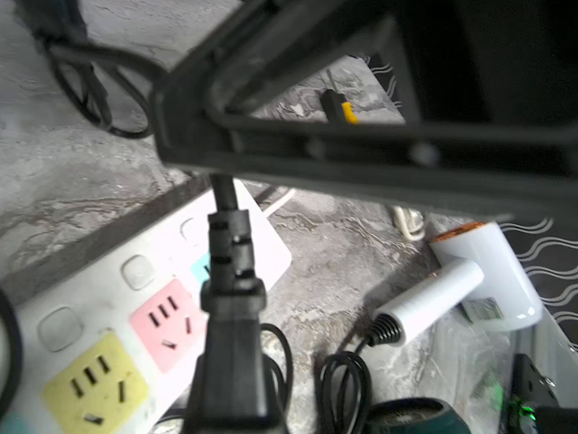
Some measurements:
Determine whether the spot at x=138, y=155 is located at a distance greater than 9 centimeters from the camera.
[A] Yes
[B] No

[A]

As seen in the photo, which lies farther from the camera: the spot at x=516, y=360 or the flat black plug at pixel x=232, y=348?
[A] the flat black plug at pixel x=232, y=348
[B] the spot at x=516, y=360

[B]

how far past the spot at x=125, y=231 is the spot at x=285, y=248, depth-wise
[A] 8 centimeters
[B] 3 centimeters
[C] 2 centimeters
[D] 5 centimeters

[D]

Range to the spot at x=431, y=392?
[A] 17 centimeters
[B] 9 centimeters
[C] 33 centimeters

[C]

